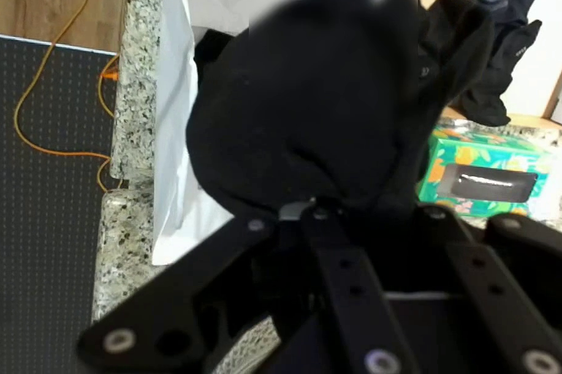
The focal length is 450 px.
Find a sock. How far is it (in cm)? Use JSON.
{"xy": [480, 103], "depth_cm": 70.2}
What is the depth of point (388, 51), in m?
0.14
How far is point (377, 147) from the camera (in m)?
0.14
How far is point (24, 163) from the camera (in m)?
1.42
